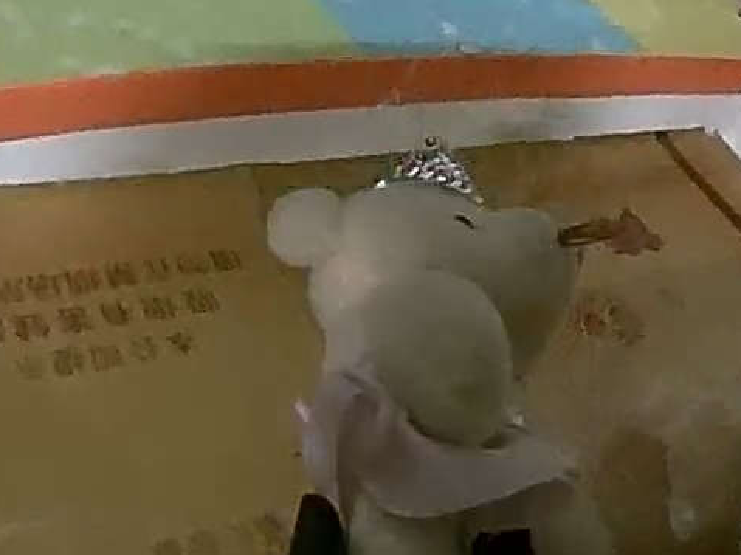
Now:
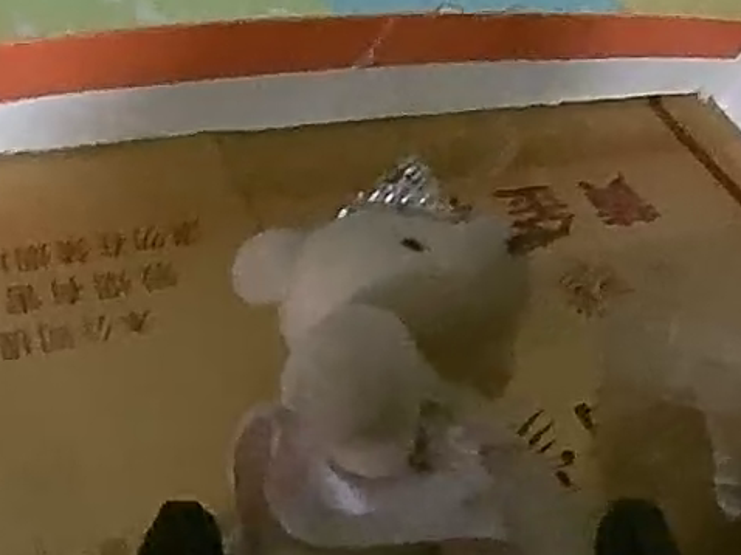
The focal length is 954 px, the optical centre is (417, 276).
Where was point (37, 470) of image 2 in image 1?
[94, 475]
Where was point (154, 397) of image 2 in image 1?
[200, 410]
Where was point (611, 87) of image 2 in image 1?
[621, 123]
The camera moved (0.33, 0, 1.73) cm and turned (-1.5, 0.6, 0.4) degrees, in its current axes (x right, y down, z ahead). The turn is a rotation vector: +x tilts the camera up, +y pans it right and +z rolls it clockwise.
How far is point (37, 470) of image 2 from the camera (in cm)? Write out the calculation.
In image 1: (94, 475)
Lens distortion: too large to triangulate
Depth by eye ≈ 15.4 cm
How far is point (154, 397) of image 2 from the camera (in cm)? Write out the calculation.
In image 1: (200, 410)
Lens distortion: too large to triangulate
Depth by eye ≈ 17.3 cm
